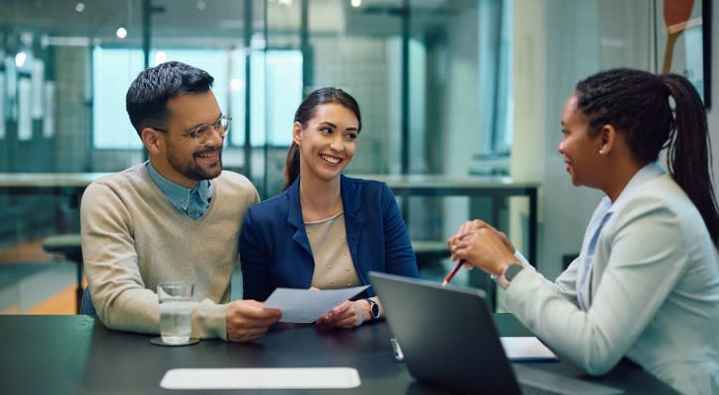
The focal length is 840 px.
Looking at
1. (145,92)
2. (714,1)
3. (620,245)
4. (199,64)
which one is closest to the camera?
(620,245)

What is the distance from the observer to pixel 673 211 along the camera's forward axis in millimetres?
1400

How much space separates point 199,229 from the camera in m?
2.05

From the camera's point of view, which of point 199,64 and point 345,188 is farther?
point 199,64

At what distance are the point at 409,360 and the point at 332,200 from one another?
0.90m

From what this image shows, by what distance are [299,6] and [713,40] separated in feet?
6.84

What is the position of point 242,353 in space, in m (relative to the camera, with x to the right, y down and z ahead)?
(-0.22, 0.30, 1.60)

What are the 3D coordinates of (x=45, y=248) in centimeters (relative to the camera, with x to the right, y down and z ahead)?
(-163, 27, 439)

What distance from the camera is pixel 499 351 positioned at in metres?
1.19

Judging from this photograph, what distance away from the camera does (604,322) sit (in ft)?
4.50

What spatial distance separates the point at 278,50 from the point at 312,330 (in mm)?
2771

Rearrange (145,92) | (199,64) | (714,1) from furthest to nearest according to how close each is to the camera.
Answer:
1. (199,64)
2. (714,1)
3. (145,92)

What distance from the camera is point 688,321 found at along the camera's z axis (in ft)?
4.74

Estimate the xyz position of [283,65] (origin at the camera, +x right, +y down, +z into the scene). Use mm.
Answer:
(-391, -682, 4355)

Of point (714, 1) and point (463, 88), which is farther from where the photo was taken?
point (463, 88)

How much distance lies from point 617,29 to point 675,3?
0.71m

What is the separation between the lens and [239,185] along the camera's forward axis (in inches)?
87.2

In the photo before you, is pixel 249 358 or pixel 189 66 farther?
pixel 189 66

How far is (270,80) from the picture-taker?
4.35 m

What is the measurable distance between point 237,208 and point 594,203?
2.62m

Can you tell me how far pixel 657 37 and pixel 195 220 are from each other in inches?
105

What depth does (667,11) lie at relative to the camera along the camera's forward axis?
3699mm

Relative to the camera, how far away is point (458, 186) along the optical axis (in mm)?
4516
